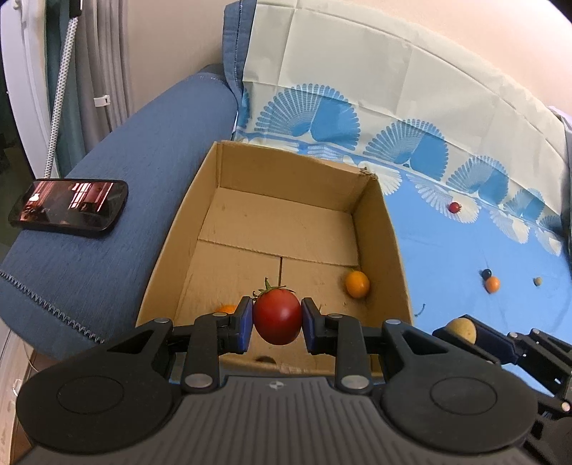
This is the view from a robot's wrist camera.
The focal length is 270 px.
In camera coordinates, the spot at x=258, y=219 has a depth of 46 centimetres.
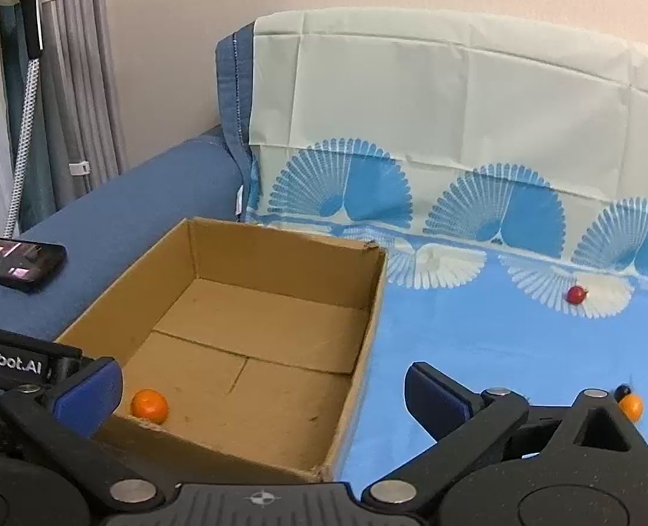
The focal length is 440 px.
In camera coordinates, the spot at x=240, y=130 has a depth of 82 centimetres.
